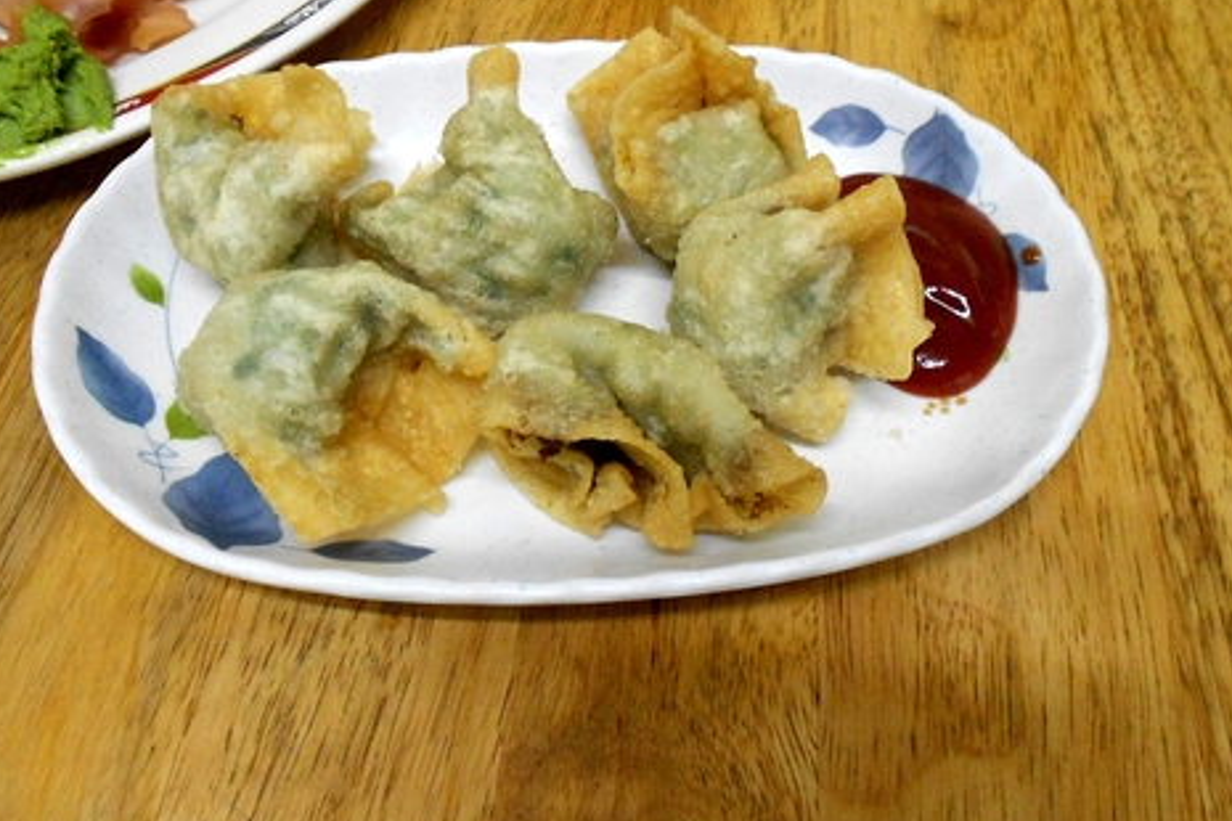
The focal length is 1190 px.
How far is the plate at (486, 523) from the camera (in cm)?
29.5
